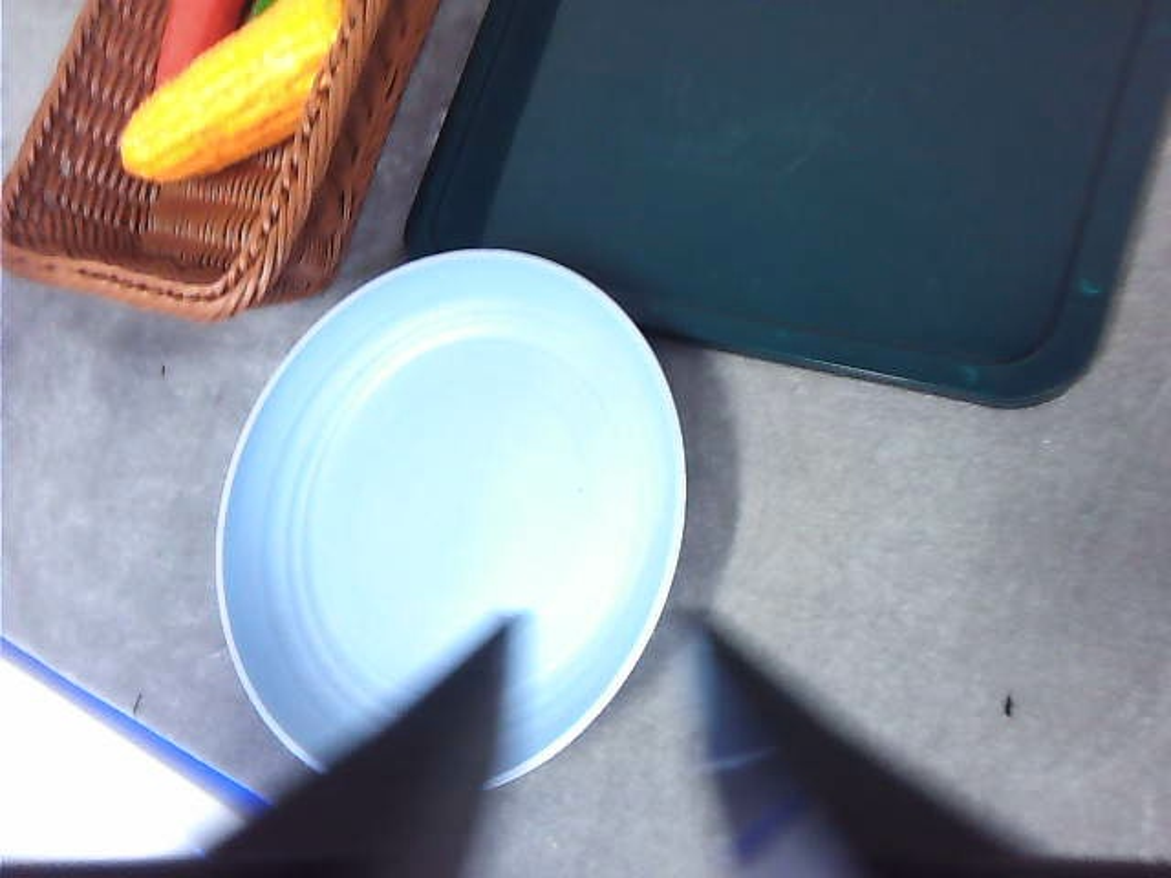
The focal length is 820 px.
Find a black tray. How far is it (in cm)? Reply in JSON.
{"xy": [860, 187], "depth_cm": 28.1}
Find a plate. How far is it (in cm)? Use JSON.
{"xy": [458, 461], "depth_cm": 32.5}
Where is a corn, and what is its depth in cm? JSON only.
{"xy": [233, 105], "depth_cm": 36.7}
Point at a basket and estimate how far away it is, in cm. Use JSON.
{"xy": [249, 255], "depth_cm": 30.9}
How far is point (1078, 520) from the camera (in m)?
0.235
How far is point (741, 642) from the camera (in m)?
0.264
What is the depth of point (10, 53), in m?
0.554
